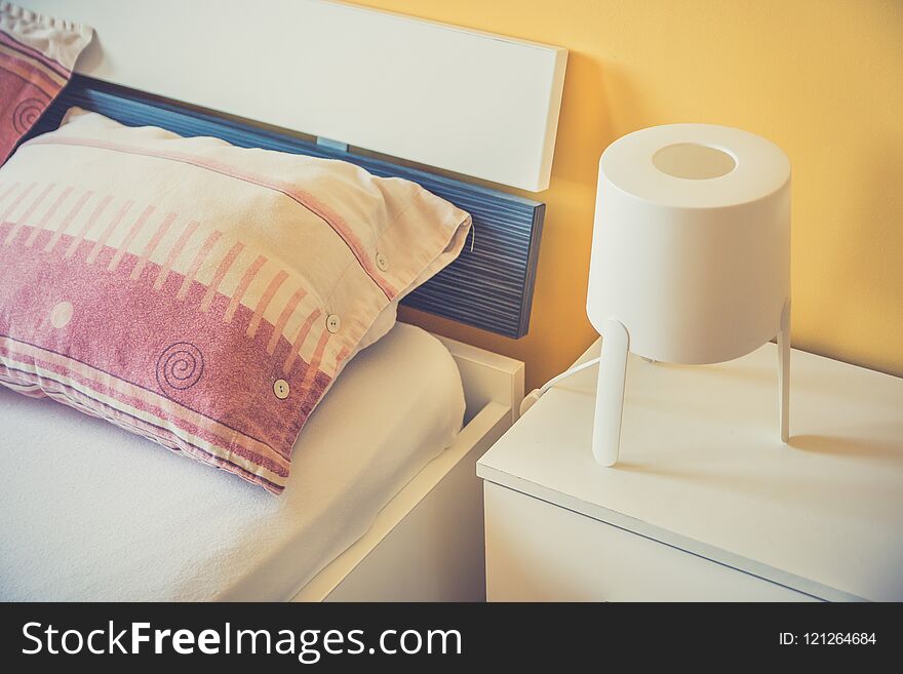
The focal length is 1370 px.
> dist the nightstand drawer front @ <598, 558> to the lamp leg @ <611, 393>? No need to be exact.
It's about 0.2 m.
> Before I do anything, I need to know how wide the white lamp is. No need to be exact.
About 0.2 m.
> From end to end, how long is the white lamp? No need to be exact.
Around 0.4 m long.
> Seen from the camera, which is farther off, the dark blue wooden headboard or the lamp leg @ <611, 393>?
Looks like the dark blue wooden headboard.
